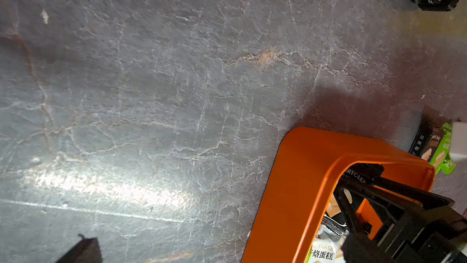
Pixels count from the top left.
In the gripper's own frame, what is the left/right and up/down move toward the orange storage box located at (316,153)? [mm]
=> 75mm to the right / 40mm down
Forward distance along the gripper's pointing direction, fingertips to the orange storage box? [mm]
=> 106mm
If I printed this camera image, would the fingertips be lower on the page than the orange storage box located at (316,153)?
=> yes
